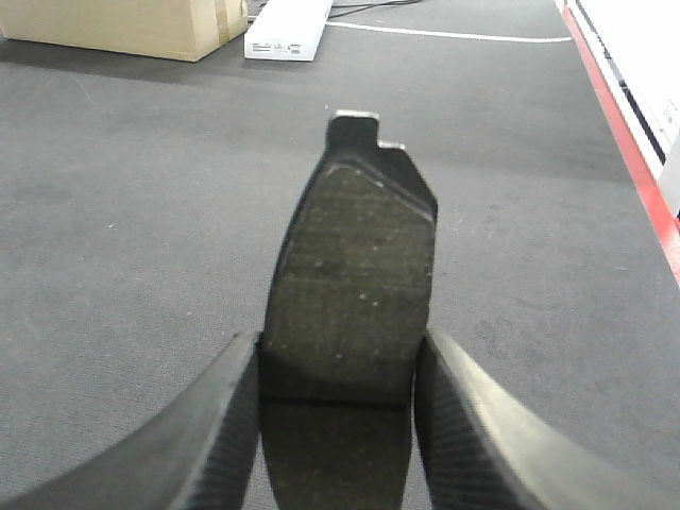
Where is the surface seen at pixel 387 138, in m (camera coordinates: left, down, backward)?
(-0.072, -0.149, -0.789)

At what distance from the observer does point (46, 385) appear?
1.377ft

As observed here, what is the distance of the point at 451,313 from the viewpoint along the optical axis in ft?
1.615

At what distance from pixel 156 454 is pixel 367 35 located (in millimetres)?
1240

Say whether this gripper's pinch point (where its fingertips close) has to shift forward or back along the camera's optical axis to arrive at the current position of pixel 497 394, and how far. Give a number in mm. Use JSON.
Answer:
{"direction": "back", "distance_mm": 32}

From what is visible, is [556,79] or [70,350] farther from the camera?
[556,79]

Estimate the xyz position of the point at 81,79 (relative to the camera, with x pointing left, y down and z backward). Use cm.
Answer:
(46.5, -28.6, -95.5)

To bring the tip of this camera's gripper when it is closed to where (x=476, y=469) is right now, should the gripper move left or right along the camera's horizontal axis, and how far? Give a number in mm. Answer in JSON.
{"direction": "right", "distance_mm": 20}

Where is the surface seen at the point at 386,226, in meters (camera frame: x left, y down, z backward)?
(-0.010, -0.002, -0.114)

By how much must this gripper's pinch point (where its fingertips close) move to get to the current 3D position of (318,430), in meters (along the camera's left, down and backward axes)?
(0.005, 0.015, -0.002)

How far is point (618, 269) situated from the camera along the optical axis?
0.549 meters

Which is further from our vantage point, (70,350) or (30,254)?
(30,254)

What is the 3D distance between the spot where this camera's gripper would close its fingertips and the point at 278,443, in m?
0.023

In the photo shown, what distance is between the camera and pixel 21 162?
71.0 centimetres

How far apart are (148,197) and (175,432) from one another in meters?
0.611

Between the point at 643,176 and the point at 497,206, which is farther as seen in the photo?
the point at 643,176

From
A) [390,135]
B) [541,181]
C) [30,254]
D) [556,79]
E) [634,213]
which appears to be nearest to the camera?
[30,254]

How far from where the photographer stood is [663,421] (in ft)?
1.320

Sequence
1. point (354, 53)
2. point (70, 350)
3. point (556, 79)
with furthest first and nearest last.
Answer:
point (354, 53) → point (556, 79) → point (70, 350)

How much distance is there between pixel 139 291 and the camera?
51.0cm

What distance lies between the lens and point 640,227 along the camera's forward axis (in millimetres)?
610

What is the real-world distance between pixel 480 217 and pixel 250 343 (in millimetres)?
549

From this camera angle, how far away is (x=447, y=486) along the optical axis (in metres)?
0.094

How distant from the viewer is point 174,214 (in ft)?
2.024

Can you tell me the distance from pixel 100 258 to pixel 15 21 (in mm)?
825

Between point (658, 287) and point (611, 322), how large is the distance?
3.27 inches

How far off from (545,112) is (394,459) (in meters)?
0.857
